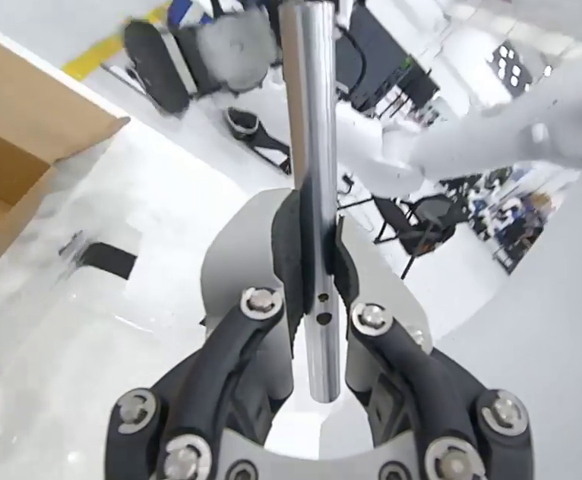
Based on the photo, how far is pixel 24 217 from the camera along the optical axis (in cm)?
34.9

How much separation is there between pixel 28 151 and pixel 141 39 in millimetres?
219

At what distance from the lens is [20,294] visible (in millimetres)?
329

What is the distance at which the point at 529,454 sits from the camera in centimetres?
6.3

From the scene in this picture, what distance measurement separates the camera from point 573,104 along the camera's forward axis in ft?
1.252

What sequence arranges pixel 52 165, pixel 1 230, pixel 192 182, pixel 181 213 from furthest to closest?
1. pixel 192 182
2. pixel 181 213
3. pixel 52 165
4. pixel 1 230

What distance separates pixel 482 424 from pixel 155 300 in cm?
40.6

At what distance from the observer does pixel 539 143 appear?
42.3 centimetres

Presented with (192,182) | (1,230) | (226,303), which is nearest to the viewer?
(226,303)

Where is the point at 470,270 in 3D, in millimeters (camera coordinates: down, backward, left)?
(371, -4312, -2198)

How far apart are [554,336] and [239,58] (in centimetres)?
34.4

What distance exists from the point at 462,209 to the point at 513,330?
257.0 centimetres

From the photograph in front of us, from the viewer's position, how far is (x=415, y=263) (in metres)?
3.277

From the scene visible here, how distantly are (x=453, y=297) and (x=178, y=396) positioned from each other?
3.662 metres

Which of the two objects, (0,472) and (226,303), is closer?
(226,303)

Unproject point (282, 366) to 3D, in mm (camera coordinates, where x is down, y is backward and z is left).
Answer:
(32, -93, 2)

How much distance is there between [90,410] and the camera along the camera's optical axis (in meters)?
0.307

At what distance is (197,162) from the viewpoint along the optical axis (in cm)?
69.7

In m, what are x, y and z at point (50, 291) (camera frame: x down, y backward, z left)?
(0.047, -0.348, 0.223)

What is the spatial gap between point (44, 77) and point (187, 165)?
0.243m

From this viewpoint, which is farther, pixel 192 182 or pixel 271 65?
pixel 192 182

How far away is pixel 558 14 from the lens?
542.6cm

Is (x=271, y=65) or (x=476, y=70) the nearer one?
(x=271, y=65)
